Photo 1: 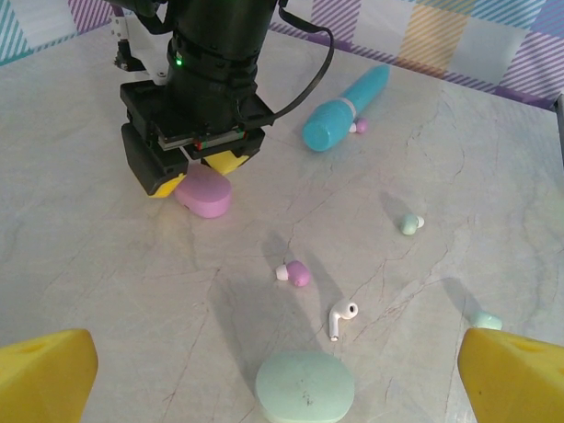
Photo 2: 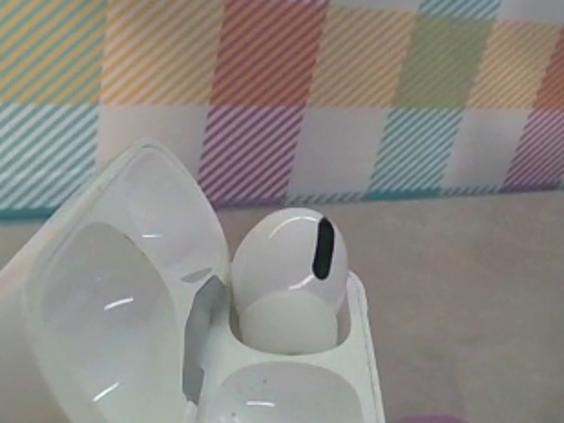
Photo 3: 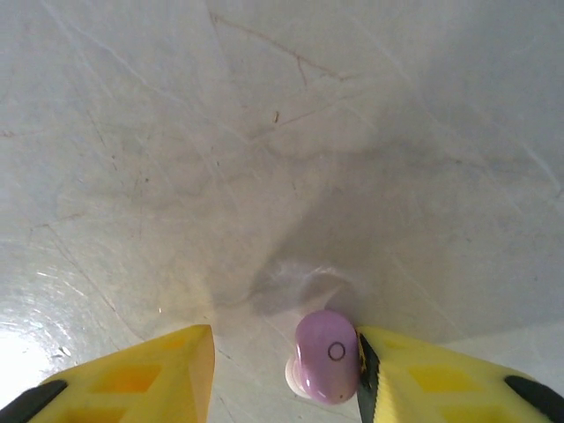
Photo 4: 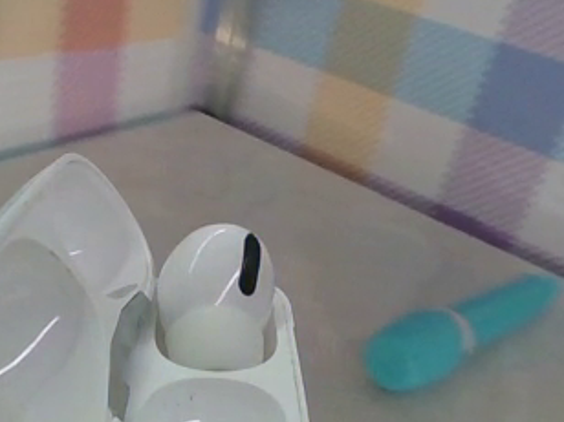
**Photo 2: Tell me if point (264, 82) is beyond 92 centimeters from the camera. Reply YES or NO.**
NO

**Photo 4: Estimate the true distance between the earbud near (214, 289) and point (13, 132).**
The distance is about 62.2 centimeters.

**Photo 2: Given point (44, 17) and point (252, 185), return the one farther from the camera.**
Farther: point (252, 185)

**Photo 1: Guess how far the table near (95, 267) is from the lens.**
It's about 27.9 centimeters away.

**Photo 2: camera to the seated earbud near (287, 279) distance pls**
Approximately 8.7 centimeters.

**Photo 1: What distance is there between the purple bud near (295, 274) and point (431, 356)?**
I get 11.4 centimeters.

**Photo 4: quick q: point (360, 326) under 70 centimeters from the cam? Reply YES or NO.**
YES

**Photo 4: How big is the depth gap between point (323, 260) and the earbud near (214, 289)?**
Estimated 50.4 centimeters.

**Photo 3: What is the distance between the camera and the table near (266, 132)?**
The depth is 7.1 centimeters.

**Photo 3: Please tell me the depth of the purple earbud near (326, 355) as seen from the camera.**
Its depth is about 8.5 centimeters.

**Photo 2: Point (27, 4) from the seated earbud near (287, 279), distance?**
approx 45.0 centimeters

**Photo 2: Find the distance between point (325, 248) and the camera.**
About 9.0 centimeters.

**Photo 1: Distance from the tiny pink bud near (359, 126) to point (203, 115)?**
Around 24.3 centimeters, point to point.

